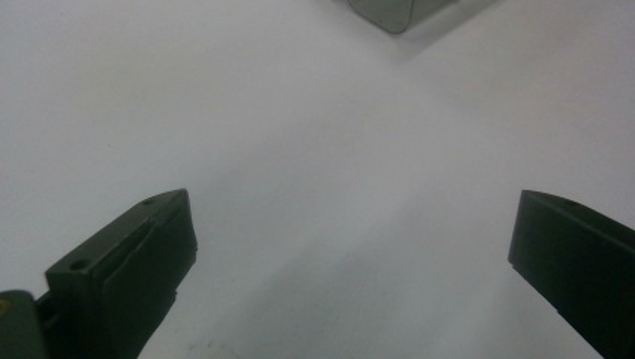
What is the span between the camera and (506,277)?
13.3 centimetres

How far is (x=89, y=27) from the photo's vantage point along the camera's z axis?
0.242 m

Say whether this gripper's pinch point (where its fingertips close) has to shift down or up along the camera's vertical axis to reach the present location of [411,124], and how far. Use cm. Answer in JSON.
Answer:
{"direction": "up", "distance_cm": 3.7}

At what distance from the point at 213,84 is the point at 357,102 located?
0.296 feet

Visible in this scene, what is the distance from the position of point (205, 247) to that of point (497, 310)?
12.6 cm

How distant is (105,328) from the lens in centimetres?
5.7

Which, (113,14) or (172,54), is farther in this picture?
(113,14)

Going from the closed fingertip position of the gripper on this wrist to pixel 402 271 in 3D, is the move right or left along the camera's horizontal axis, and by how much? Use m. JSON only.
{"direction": "right", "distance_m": 0.026}

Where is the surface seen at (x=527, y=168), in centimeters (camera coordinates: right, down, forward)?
(10.3, -0.6, 15.8)

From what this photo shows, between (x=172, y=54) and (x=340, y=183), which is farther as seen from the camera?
(x=172, y=54)

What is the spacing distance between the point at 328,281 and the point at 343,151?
6.7 centimetres

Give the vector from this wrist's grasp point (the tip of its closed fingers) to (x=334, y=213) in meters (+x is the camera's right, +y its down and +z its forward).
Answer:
(-0.002, 0.008, 0.040)

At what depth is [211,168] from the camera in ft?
0.560

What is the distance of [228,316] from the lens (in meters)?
0.133

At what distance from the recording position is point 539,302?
128 millimetres

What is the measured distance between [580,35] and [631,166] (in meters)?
0.100

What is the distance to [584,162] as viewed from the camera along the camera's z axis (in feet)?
0.517

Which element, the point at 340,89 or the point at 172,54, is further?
the point at 172,54

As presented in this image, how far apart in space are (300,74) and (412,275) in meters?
0.135

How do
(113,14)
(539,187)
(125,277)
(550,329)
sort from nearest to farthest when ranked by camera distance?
(125,277) < (550,329) < (539,187) < (113,14)

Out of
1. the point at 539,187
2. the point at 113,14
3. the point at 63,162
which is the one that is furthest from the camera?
the point at 113,14

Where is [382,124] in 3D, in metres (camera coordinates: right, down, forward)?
(0.035, -0.030, 0.178)

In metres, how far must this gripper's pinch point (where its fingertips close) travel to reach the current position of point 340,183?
0.048

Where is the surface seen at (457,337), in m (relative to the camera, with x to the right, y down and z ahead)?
(0.053, 0.060, 0.123)

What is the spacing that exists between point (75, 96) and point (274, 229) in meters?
0.163

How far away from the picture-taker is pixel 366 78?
196 mm

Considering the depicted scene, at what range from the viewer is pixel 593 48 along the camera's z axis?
0.197 metres
